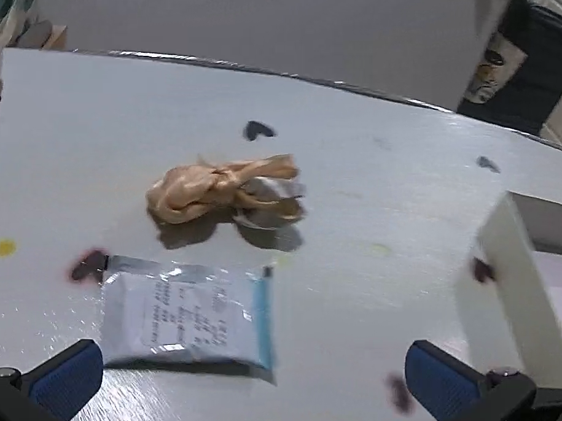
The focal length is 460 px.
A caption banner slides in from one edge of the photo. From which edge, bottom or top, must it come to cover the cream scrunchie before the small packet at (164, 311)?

top

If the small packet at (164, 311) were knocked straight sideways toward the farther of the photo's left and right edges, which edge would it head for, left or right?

right

